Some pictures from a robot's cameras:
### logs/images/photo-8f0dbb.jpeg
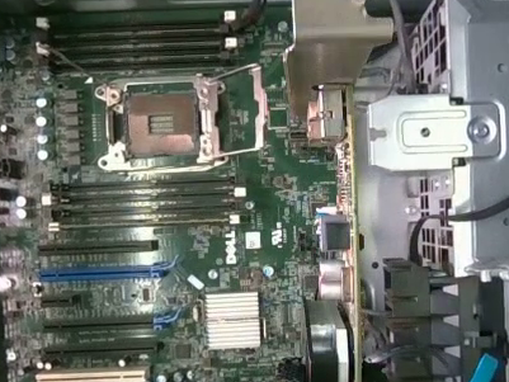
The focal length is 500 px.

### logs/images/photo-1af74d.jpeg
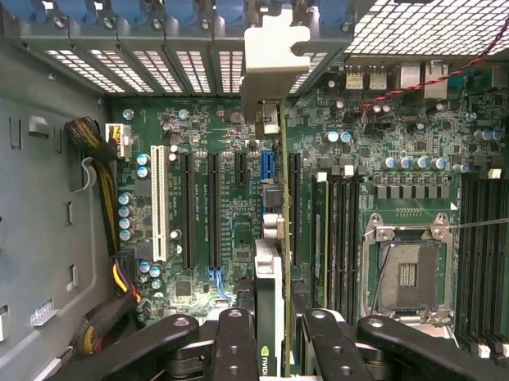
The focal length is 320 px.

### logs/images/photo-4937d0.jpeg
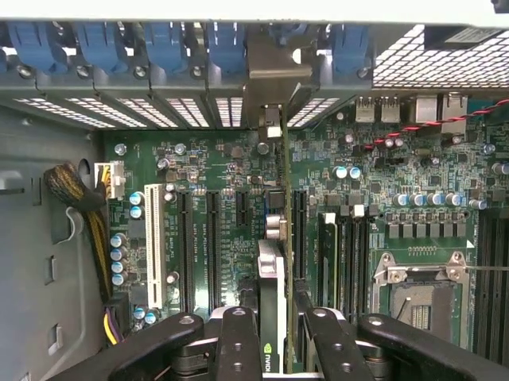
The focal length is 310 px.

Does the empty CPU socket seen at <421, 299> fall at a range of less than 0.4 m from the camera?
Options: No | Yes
Yes
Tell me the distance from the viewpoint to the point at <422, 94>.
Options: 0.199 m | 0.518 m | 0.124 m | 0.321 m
0.199 m
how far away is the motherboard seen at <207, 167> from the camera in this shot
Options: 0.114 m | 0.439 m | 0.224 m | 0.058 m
0.224 m
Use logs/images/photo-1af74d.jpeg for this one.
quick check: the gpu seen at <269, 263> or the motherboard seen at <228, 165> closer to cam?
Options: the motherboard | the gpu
the gpu
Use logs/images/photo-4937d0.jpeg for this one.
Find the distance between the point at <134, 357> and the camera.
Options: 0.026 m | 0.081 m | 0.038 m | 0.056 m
0.081 m
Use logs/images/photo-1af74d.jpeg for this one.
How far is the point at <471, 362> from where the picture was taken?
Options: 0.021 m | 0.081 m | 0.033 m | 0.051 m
0.081 m
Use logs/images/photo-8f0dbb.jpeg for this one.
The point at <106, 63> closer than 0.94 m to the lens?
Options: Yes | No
Yes
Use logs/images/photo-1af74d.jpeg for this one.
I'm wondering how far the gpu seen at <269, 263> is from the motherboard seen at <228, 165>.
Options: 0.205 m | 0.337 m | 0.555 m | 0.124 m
0.124 m
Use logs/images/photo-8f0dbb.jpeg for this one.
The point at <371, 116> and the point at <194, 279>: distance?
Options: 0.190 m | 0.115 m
0.190 m
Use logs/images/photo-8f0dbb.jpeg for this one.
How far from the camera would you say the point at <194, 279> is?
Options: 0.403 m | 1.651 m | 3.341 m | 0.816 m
0.403 m
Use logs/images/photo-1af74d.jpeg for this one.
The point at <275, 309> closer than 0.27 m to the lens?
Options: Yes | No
Yes
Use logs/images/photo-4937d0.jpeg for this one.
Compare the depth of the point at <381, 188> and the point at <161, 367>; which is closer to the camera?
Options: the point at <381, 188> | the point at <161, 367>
the point at <161, 367>
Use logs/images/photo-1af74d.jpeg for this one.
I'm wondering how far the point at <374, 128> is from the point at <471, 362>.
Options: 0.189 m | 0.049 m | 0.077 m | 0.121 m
0.189 m
